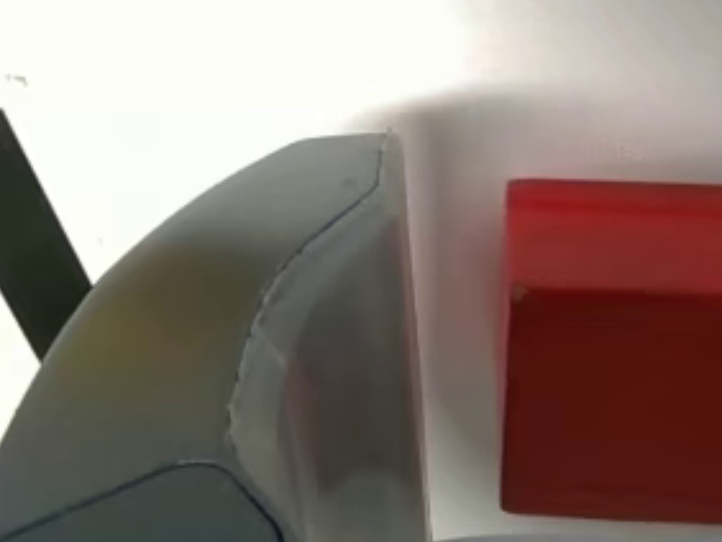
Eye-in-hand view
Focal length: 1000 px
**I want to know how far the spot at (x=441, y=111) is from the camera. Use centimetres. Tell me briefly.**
Roughly 16.5 centimetres from the viewpoint.

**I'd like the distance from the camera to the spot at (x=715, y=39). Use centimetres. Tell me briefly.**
I'd estimate 15.4 centimetres.

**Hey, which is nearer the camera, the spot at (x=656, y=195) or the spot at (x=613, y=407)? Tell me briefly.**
the spot at (x=613, y=407)

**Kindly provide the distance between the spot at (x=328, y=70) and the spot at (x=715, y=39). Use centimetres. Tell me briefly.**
6.2 centimetres or so.

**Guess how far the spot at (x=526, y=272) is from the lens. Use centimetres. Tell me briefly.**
13.6 centimetres.

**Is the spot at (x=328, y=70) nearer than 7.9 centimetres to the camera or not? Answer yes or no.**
No

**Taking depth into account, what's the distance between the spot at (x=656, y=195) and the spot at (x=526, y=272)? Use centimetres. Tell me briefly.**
3.7 centimetres or so.

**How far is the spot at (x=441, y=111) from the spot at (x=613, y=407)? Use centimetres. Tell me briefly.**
Straight line: 5.7 centimetres.

